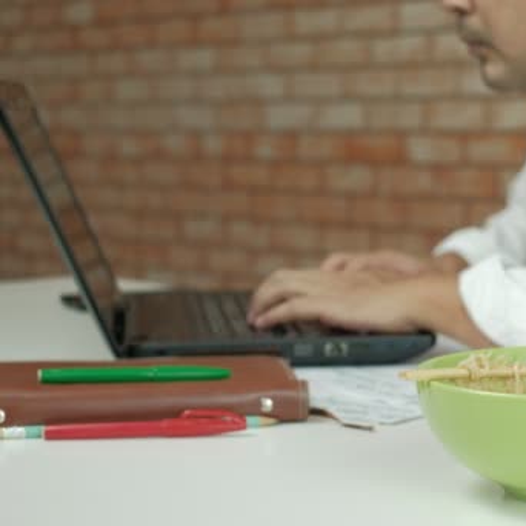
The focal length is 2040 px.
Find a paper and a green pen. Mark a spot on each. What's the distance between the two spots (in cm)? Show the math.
Paper: at (363, 394), depth ≈ 139.5 cm
Green pen: at (133, 374), depth ≈ 129.1 cm
Difference in the image plane ≈ 14.2 cm
Depth difference = 139.5 - 129.1 = 10.4 cm
Distance = √(difference in the image plane² + depth difference²) = √(14.2² + 10.4²) = 17.6 cm
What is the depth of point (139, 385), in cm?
126.5
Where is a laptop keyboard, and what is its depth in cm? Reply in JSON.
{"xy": [236, 316], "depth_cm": 172.8}
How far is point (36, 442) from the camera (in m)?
1.24
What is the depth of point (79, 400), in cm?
124.6
